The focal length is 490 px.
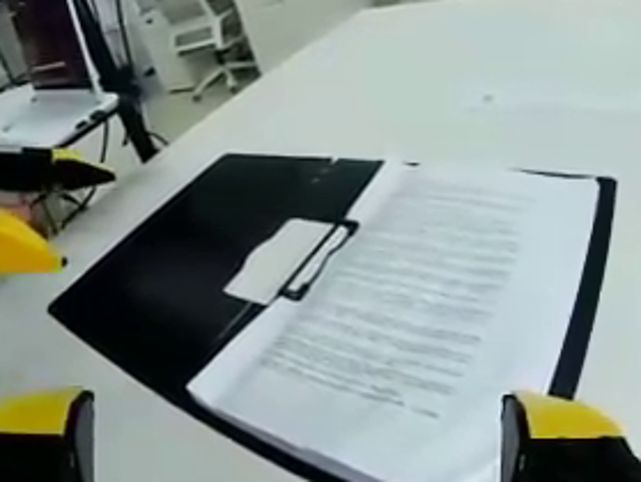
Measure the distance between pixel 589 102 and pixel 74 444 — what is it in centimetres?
56.7

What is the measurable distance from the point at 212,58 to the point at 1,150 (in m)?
3.393

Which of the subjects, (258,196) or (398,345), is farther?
(258,196)

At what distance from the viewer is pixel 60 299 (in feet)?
1.566

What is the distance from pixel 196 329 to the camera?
0.384 m

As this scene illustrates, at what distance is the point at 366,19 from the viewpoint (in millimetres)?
1063

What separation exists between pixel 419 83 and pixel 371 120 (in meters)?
0.118

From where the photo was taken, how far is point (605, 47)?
58.9 cm

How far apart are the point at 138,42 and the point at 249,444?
4.119 meters

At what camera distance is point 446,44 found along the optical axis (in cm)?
76.5

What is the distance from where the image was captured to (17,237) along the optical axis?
0.644 ft

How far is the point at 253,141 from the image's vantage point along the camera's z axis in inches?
26.09

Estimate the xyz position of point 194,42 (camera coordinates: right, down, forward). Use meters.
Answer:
(-0.884, -1.394, 3.140)

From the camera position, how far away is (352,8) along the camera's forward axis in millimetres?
2656

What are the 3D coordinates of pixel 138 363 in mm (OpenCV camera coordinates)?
(-145, 102, 367)

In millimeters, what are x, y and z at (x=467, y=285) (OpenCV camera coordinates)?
(102, 32, 326)

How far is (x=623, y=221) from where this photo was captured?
33.0 cm

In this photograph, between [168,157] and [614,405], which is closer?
[614,405]

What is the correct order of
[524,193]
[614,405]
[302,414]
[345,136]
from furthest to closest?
[345,136] → [524,193] → [302,414] → [614,405]

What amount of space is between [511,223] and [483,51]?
450mm

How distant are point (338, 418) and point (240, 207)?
0.307 m

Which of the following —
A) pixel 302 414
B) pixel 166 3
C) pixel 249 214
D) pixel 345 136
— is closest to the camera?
pixel 302 414

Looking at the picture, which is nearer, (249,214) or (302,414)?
(302,414)
